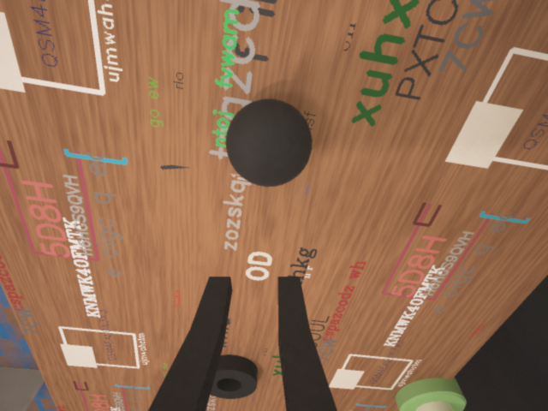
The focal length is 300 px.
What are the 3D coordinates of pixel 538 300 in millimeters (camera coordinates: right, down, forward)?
(455, 163, 516)

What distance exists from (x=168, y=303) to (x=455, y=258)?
29.9cm

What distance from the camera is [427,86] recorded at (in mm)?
207

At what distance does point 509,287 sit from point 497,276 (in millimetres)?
25

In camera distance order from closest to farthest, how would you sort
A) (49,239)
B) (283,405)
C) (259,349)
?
1. (49,239)
2. (259,349)
3. (283,405)

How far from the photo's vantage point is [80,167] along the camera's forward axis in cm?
23.8

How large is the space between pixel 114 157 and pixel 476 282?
1.187ft

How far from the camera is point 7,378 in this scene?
1.461 metres

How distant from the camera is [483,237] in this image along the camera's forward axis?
278 millimetres

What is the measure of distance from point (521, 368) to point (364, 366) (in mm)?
353

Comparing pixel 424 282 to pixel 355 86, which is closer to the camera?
pixel 355 86

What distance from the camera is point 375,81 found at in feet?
0.672

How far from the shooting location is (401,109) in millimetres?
215

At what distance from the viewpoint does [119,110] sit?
214 millimetres

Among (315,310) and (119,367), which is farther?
(119,367)

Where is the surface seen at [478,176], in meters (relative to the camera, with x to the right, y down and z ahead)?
(0.167, -0.023, 0.244)

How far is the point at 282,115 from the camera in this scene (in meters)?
0.174
